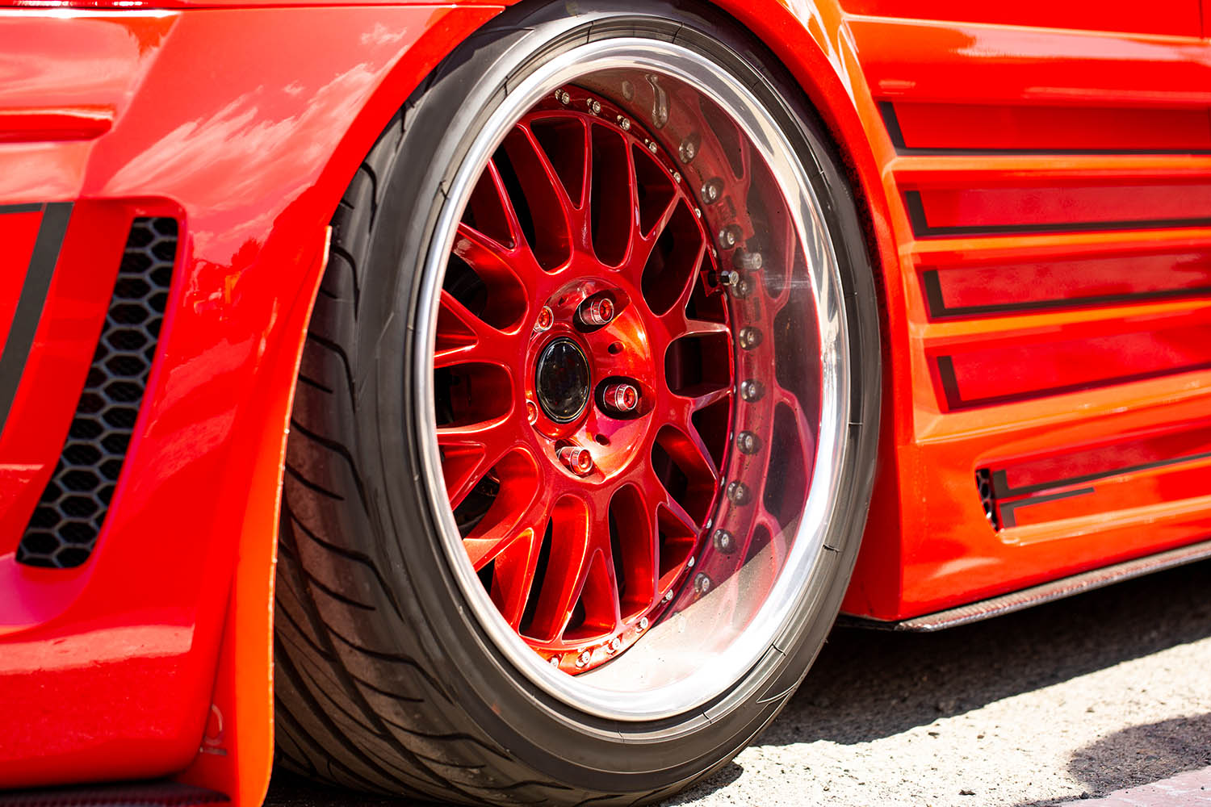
What is the maximum extent of the chrome outer rim lip seen at column 828, row 377 (centimetres)? Number only. 51
Find the bigger object: the black mesh insert seen at column 104, row 404 or the black center cap seen at column 562, row 380. black mesh insert
Do you think the chrome outer rim lip seen at column 828, row 377 or the black mesh insert seen at column 104, row 404 is closer to the camera? black mesh insert
